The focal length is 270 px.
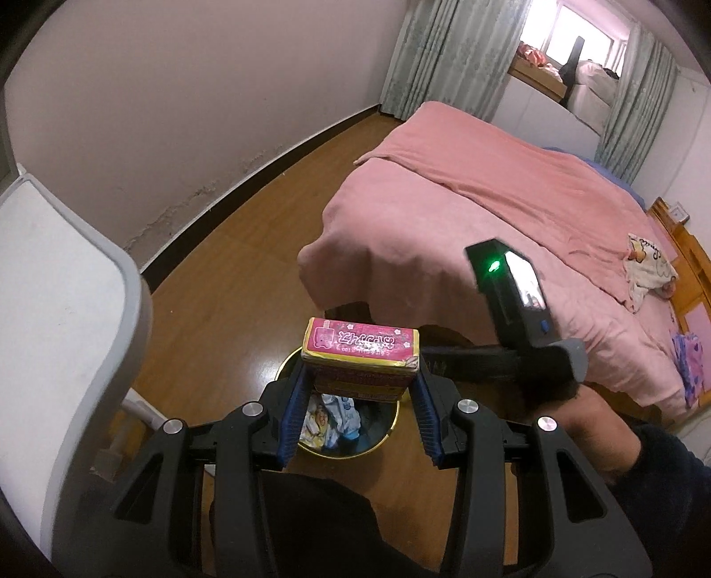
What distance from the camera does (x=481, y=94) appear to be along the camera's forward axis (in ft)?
6.106

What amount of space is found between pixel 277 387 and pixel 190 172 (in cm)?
90.8

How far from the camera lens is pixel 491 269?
0.164 meters

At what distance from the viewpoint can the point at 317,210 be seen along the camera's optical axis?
3.827 feet

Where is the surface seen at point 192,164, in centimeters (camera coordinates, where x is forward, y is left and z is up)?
(70.4, 53.3, 40.2)

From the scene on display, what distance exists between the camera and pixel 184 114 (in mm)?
558

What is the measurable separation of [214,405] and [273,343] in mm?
251

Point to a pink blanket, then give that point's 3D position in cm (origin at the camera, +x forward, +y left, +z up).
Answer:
(511, 196), at (81.7, -54.7, 32.5)

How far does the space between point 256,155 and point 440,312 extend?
3.264ft

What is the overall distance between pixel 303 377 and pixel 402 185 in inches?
24.51

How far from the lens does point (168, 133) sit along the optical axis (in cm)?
54.1

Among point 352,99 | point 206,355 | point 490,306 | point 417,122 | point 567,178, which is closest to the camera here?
point 490,306

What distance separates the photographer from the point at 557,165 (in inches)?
53.38

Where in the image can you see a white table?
(58,311)

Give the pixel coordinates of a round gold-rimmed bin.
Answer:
(382, 438)

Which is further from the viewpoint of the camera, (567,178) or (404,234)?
(567,178)

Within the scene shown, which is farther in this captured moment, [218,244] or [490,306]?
[218,244]

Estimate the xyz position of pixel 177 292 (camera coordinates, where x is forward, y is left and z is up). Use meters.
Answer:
(0.765, 0.595, -0.013)

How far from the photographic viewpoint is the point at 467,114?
5.041ft

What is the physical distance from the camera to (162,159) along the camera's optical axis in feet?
1.879
